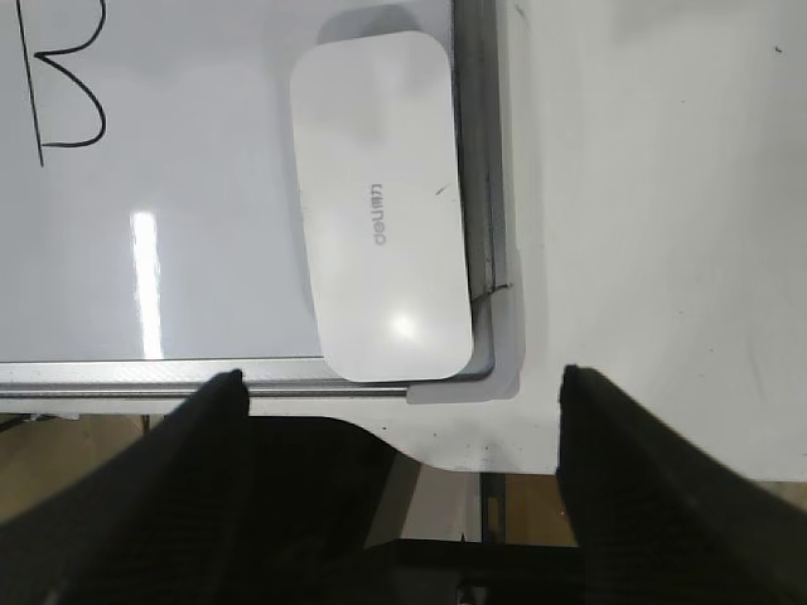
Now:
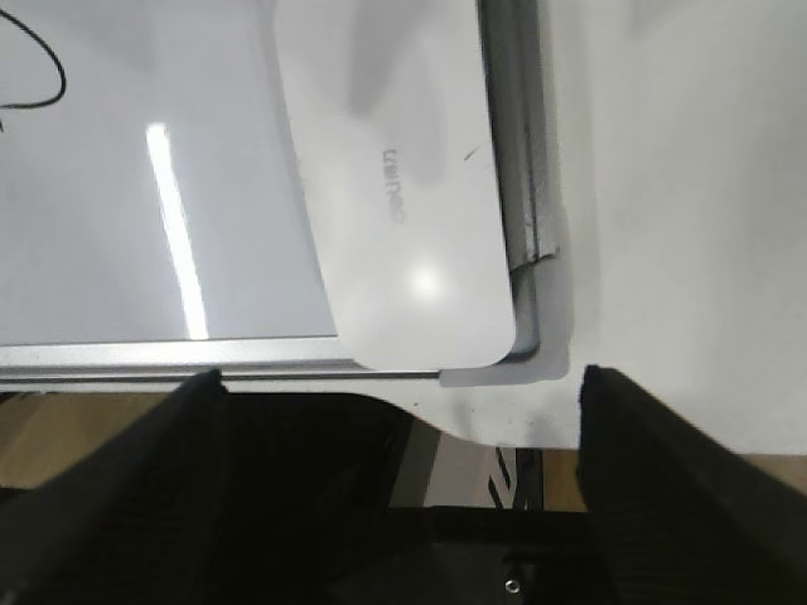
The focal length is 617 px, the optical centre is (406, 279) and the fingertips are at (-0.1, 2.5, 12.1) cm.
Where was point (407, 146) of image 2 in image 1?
[391, 180]
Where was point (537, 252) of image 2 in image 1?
[494, 283]
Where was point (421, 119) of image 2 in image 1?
[403, 160]
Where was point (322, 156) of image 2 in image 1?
[319, 189]
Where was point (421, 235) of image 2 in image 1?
[398, 256]
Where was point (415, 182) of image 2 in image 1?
[396, 211]
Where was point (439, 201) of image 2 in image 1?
[414, 227]
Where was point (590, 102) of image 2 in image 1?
[540, 163]
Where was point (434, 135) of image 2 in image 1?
[413, 173]
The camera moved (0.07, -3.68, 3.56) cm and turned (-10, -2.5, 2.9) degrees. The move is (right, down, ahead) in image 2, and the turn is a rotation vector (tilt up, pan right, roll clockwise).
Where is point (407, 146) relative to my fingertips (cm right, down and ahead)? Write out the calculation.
Same point in image 1: (391, 180)
Lens distortion: small
Without the rotation = (391, 180) rotated by (10, 2.5, -2.9) degrees = (410, 65)
Parallax in y = 65 - 146 = -81 px
Pixels from centre = 65 - 279 = -214 px
Depth = (focal length × move down - pixels from centre × move ahead) / parallax = (617 × (-3.68) - (-214) × 3.56) / (-81) = (-2270.56 - (-761.84)) / (-81) = -1508.72 / (-81) = 18.6 cm
Right of the camera = (x - centre x) × depth / focal length = (407 - 406) × 18.6 / 617 = 0.0 cm
Down from the camera = (y - centre y) × depth / focal length = (146 - 279) × 18.6 / 617 = -4.0 cm
From the fingertips = (right, down, depth) - fingertips = (0.0, -4.0, 18.6) - (-0.1, 2.5, 12.1) = (0.1, -6.5, 6.5) cm
Would closing now pinch that exact spot? no
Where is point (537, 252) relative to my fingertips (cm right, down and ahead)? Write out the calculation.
Same point in image 1: (494, 283)
Lens distortion: small
Without the rotation = (494, 283) rotated by (10, 2.5, -2.9) degrees = (521, 169)
Parallax in y = 169 - 252 = -83 px
Pixels from centre = 169 - 279 = -110 px
Depth = (focal length × move down - pixels from centre × move ahead) / parallax = (617 × (-3.68) - (-110) × 3.56) / (-83) = (-2270.56 - (-391.6)) / (-83) = -1878.96 / (-83) = 22.6 cm
Right of the camera = (x - centre x) × depth / focal length = (537 - 406) × 22.6 / 617 = 4.8 cm
Down from the camera = (y - centre y) × depth / focal length = (252 - 279) × 22.6 / 617 = -1.0 cm
From the fingertips = (right, down, depth) - fingertips = (4.8, -1.0, 22.6) - (-0.1, 2.5, 12.1) = (4.9, -3.5, 10.5) cm
Would closing now pinch that exact spot? no
